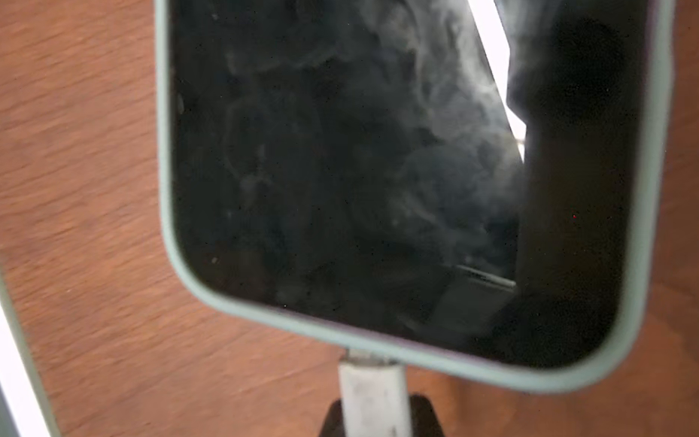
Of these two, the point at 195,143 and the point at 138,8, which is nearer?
the point at 195,143

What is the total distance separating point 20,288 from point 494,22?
0.15 m

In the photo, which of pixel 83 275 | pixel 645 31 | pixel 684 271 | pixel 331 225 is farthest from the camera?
pixel 83 275

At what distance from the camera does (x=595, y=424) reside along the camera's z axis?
0.468 ft

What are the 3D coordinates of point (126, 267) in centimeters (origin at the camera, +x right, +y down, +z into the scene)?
(-6.2, 1.2, 15.1)

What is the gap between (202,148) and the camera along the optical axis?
0.270 ft

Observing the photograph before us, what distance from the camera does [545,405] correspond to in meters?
0.14

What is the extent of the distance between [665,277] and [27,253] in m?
0.18

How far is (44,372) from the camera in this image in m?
0.16

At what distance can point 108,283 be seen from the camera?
0.501 feet

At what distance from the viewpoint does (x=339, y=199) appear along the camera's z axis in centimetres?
7.6

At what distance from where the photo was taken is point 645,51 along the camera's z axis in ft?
0.18

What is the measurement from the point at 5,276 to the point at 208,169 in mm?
108

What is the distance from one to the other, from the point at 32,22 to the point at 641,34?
0.506 feet

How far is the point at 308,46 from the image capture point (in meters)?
0.07

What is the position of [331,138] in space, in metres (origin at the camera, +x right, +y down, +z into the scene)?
(-0.002, -0.011, 0.075)

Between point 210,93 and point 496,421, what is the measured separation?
11.5 cm

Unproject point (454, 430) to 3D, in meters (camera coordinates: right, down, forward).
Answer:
(0.030, 0.054, 0.147)

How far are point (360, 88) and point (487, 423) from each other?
0.355 ft

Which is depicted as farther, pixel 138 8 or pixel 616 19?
pixel 138 8

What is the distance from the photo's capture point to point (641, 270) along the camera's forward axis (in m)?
0.06

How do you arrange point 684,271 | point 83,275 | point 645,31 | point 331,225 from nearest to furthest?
point 645,31
point 331,225
point 684,271
point 83,275

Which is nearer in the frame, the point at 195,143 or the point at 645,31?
the point at 645,31
